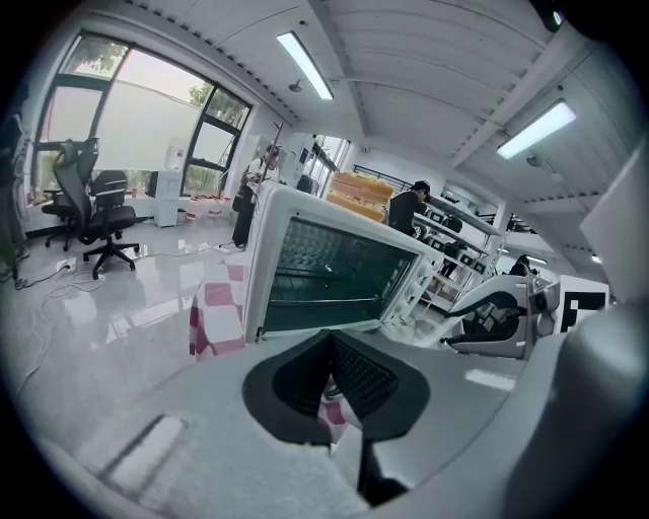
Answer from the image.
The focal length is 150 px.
(1) At what distance from the camera does the surface at (x=450, y=291) appear? Answer in centimetres. Answer in a sentence.
Solution: I'd say 257 centimeters.
(2) Which is at less depth: the surface at (x=217, y=279) or the surface at (x=338, y=266)? Tell me briefly.
Solution: Should be the surface at (x=217, y=279).
(3) The surface at (x=261, y=122) — depth? Answer in centimetres. Answer in a sentence.
Solution: I'd estimate 243 centimeters.
(4) distance from camera to the surface at (x=386, y=132)? Answer in centimetres. Tell me briefly.
Solution: Roughly 252 centimeters from the viewpoint.
(5) Is the surface at (x=442, y=163) more remote from the camera than the surface at (x=291, y=237)? (Y/N)
Solution: Y.
